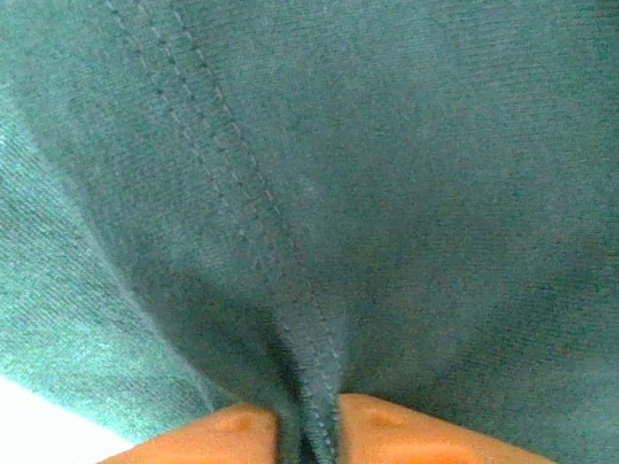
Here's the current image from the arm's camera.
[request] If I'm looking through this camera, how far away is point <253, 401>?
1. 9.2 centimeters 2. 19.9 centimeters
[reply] 1.
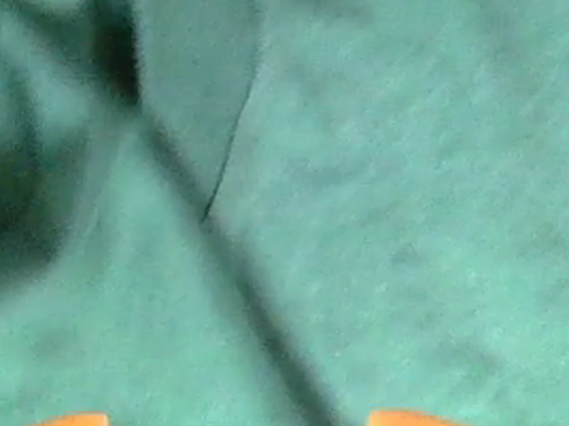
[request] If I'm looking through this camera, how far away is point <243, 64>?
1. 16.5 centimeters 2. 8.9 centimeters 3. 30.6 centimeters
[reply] 1.
